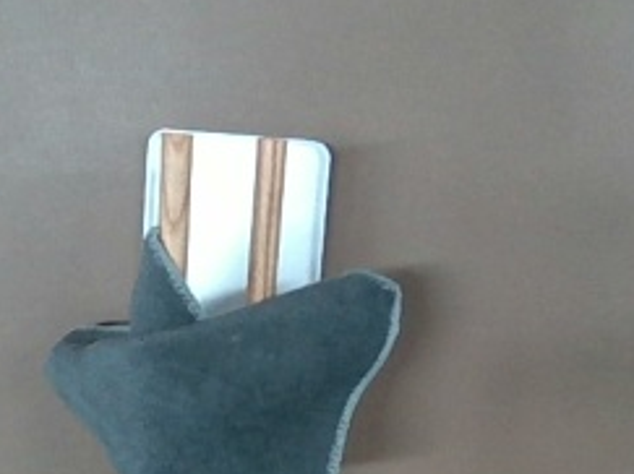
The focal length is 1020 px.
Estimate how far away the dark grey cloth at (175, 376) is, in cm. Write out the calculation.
True size ≈ 15.5 cm
Edges: (52, 353), (352, 409)
Size in pixels = sqrt((352 - 52)^2 + (409 - 353)^2) = 305 px
Depth = focal length * true size / size in pixels = 1020 * 15.5 / 305 = 51.8 cm
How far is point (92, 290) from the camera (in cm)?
60.8
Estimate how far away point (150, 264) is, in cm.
53.3
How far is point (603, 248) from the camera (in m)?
0.59
